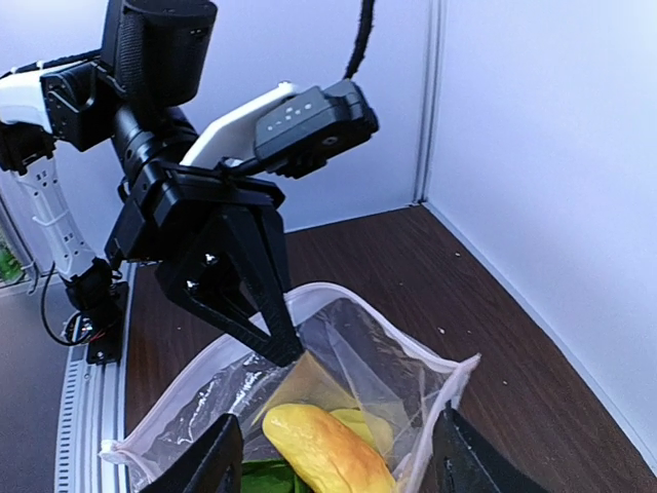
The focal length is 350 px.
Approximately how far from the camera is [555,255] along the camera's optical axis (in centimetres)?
51.8

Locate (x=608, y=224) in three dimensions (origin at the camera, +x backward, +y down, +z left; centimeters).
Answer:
(-40.5, -2.9, -40.8)

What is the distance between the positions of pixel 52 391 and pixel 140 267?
1.095 ft

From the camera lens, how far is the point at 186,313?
0.584 metres

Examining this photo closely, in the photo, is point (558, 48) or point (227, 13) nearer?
point (558, 48)

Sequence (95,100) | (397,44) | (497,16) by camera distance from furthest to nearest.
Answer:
(397,44) > (497,16) > (95,100)

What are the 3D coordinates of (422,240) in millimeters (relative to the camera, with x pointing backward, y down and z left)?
(-745, -7, -194)

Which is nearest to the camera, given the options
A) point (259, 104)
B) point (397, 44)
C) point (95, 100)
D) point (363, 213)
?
point (259, 104)

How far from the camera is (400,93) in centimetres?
74.0

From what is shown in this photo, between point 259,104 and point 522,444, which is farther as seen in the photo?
point 522,444

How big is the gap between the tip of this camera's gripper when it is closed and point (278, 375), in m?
0.095

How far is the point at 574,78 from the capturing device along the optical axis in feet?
1.311

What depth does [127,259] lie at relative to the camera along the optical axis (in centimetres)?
15.3

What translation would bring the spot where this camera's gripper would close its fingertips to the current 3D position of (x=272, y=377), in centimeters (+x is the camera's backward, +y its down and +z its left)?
(-8.9, 1.9, 3.5)

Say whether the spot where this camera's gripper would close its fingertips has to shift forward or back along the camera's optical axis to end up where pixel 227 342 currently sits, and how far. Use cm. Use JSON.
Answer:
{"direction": "forward", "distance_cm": 8.8}

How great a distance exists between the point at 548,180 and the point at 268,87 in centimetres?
54.3

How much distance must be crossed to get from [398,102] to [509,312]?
0.516 meters

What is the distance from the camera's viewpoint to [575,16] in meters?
0.354

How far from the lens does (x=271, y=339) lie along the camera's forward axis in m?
0.163

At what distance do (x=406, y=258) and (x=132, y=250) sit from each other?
23.72 inches

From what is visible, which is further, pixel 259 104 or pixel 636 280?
pixel 636 280

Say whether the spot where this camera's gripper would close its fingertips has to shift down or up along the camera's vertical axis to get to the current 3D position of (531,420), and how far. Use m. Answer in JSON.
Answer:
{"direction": "down", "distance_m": 0.202}

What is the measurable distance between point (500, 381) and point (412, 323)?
0.587 ft

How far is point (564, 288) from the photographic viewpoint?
0.510 meters

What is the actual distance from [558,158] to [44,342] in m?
0.992

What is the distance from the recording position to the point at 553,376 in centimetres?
45.8

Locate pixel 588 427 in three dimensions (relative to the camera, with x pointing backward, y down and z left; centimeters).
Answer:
(-37.6, 27.7, -38.5)
